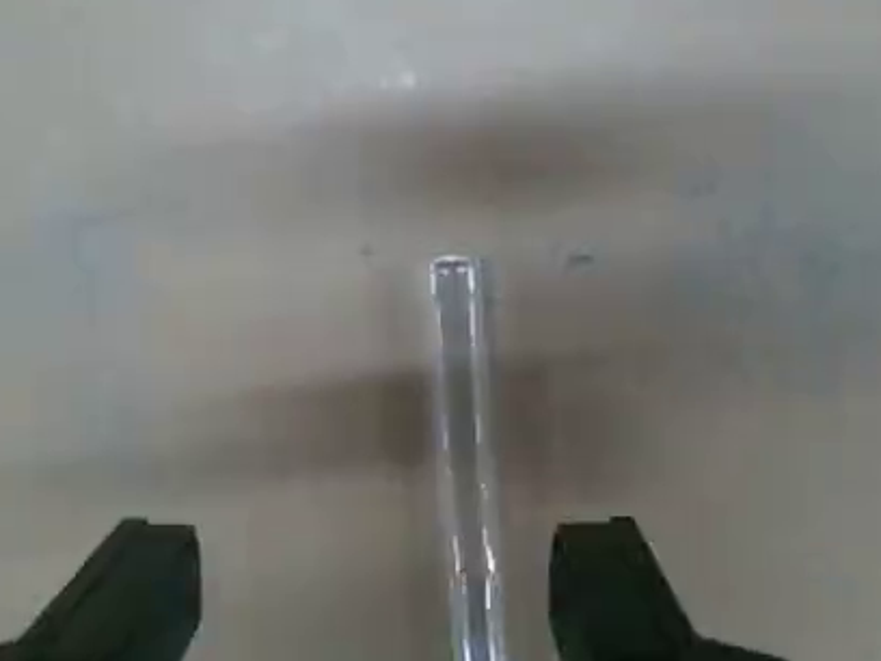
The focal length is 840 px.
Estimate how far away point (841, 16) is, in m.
0.224
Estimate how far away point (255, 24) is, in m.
0.231
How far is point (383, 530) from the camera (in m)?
0.260
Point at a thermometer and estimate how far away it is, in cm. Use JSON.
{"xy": [467, 504], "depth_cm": 25.7}
